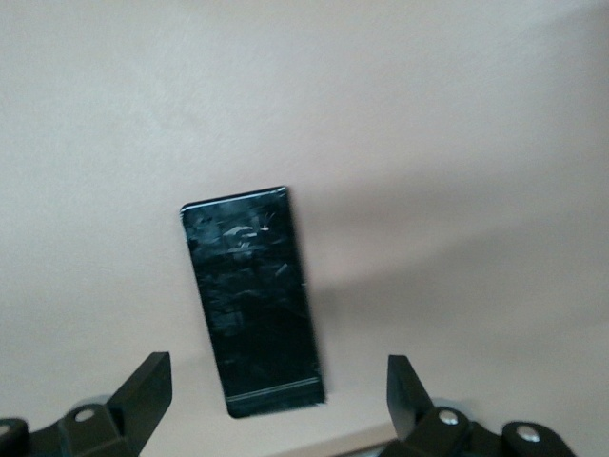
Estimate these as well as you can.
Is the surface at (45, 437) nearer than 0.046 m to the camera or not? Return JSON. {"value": false}
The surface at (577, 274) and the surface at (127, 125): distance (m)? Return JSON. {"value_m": 0.324}
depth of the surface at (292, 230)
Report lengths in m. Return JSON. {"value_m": 0.243}
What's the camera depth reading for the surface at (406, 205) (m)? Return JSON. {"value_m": 0.248}
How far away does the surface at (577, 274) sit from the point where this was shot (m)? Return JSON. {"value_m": 0.261}
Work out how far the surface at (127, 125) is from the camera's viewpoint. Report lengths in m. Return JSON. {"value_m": 0.232}
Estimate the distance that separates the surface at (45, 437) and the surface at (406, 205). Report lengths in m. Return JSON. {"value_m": 0.216}
